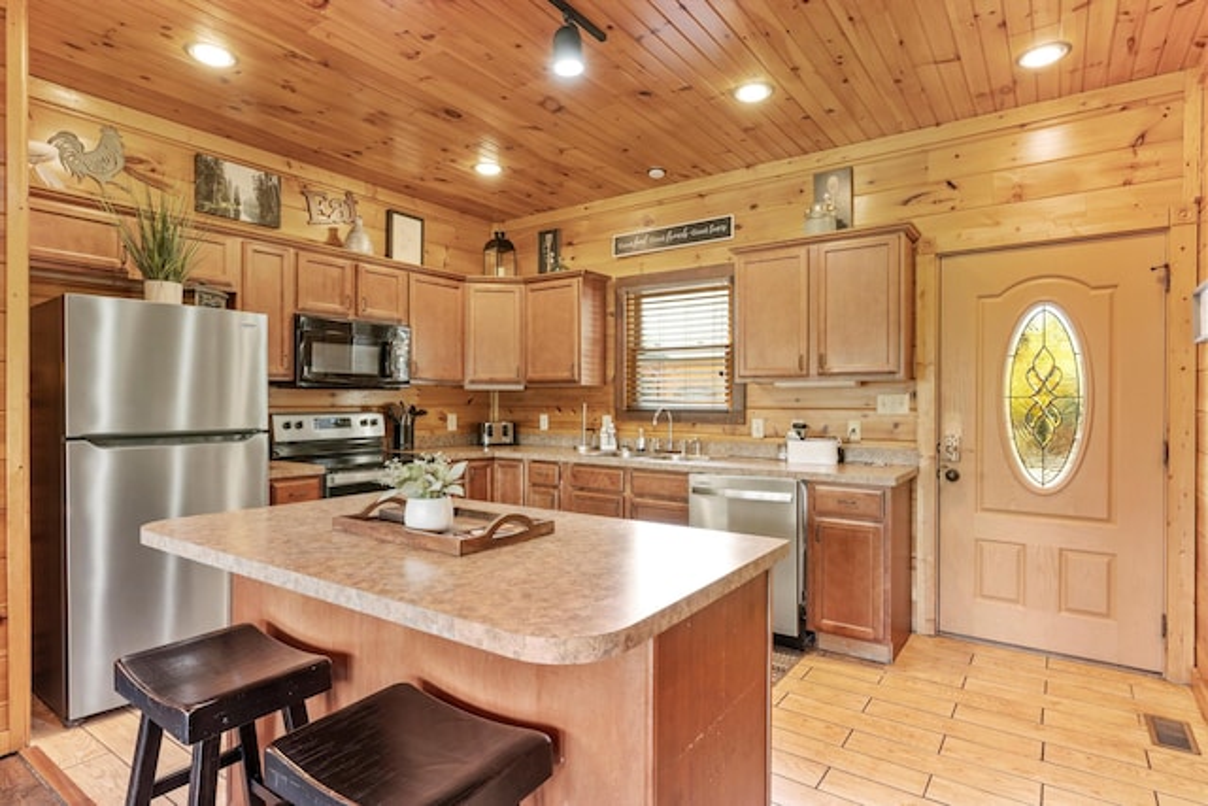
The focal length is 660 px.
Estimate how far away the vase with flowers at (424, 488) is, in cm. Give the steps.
Edge pixels: (383, 495), (463, 495)
Actual size ≈ 21.4 cm
Size in the image = 463 - 383 = 80 px
Depth = focal length · actual size / size in the image = 660 · 21.4 / 80 = 176.5 cm
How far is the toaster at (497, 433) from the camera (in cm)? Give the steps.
Edge pixels: (478, 435), (516, 435)
Actual size ≈ 29.3 cm
Size in the image = 516 - 478 = 38 px
Depth = focal length · actual size / size in the image = 660 · 29.3 / 38 = 508.9 cm
